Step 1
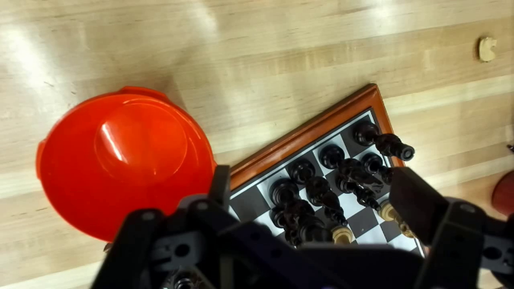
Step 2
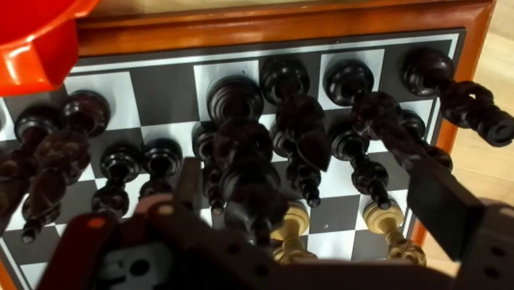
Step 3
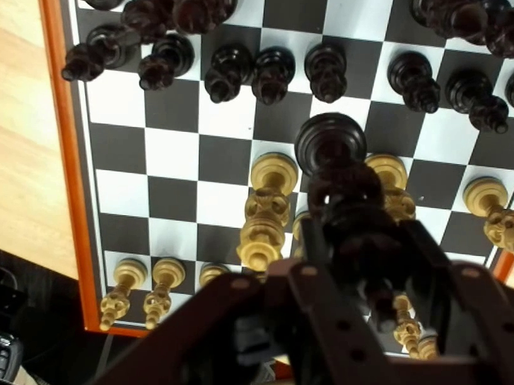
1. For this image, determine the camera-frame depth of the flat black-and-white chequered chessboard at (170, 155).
35.1 centimeters
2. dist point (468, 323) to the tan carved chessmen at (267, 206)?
19.8 centimeters
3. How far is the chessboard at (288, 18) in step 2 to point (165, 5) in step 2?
7.4 centimeters
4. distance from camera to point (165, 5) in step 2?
22.3 centimeters
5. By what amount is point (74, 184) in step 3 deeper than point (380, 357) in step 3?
29.5 centimeters
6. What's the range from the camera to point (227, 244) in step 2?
9.2 centimeters
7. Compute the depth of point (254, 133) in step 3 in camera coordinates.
33.6 centimeters
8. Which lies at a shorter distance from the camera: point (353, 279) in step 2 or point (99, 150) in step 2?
point (353, 279) in step 2
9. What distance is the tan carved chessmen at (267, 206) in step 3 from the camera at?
29.3 centimeters
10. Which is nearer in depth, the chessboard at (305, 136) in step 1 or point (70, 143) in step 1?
point (70, 143) in step 1
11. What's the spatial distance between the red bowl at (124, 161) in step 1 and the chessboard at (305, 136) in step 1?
20.7 centimeters
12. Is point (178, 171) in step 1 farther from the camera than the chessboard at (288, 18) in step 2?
yep
